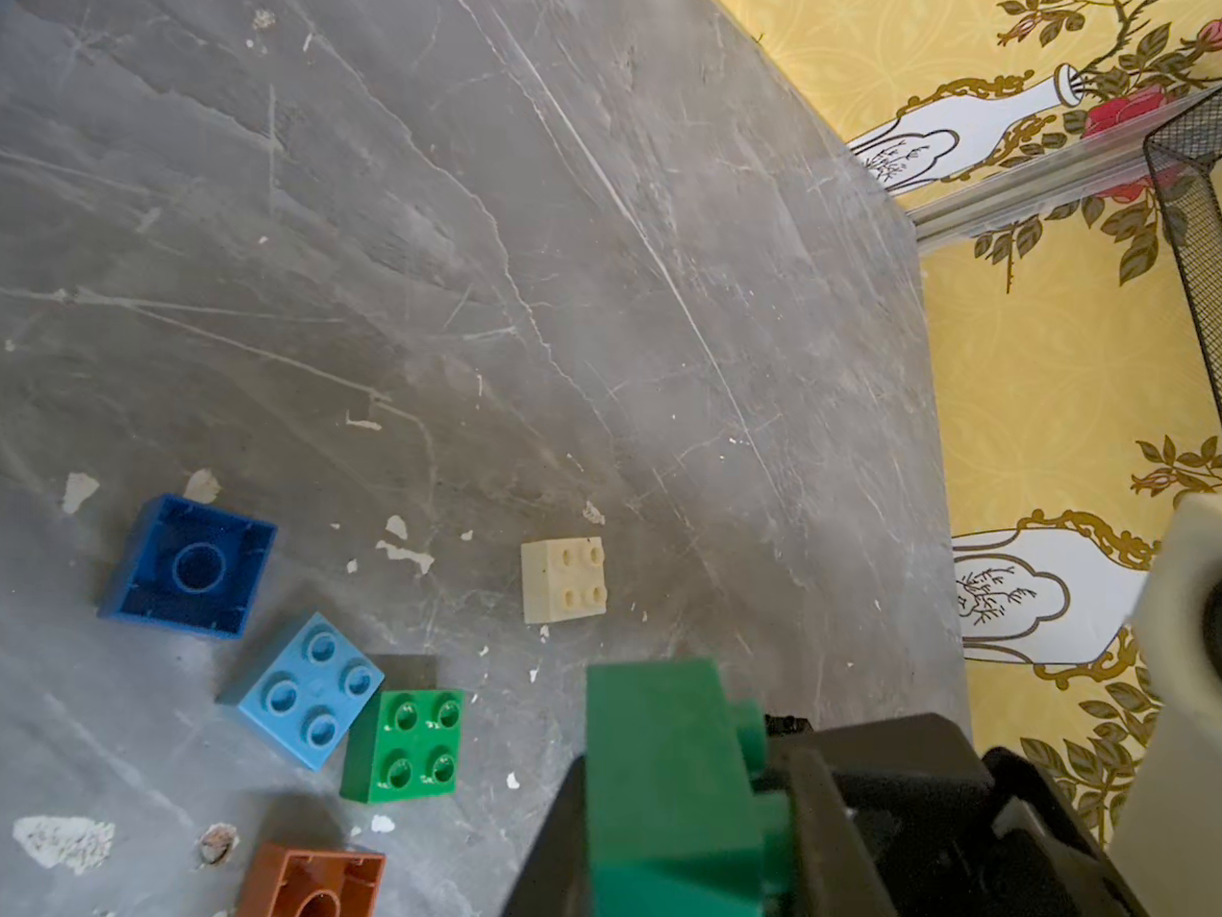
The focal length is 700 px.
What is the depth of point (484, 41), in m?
0.352
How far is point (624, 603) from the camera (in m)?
0.346
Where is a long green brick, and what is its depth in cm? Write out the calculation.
Pixel: (670, 877)
Endpoints: (588, 852), (789, 850)
Size in the image = √((789 − 588)² + (852 − 850)²) = 201 px
Physical size ≈ 2.2 cm
Distance from the camera = focal length × physical size / size in the image = 700 × 2.2 / 201 = 7.7 cm
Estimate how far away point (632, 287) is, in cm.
40.3
